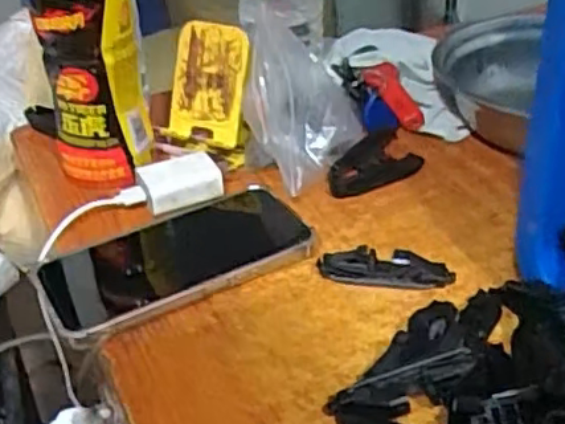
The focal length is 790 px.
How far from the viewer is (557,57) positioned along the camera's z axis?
14.98 inches

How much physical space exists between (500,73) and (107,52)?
1.123 feet

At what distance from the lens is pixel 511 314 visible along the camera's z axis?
1.478 feet

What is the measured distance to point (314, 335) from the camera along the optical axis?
445 millimetres

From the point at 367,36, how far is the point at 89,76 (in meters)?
0.30

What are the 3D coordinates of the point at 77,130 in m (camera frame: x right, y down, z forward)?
(-0.145, -0.057, 0.556)

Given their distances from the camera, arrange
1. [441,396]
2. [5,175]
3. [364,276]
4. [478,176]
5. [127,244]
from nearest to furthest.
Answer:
1. [441,396]
2. [364,276]
3. [478,176]
4. [127,244]
5. [5,175]

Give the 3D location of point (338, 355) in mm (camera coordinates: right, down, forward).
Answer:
(30, 78, 430)

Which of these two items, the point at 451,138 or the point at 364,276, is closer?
the point at 364,276

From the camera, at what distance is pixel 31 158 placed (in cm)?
65.7

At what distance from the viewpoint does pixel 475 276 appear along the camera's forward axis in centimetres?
48.1

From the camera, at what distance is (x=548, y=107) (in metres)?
0.40

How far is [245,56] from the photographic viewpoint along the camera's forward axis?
578mm

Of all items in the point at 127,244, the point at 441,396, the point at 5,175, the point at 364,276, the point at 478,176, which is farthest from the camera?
the point at 5,175

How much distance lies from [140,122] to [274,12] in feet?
0.47

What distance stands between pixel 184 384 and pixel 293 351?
6.2cm

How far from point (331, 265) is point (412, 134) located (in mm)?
186

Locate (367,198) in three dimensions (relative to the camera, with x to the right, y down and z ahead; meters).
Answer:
(0.060, -0.010, 0.554)

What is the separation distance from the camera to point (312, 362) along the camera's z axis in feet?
1.40

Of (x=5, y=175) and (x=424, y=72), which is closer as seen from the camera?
(x=424, y=72)

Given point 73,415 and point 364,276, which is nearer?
point 364,276

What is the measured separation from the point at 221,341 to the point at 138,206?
14.5 cm

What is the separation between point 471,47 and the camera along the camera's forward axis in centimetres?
67.0
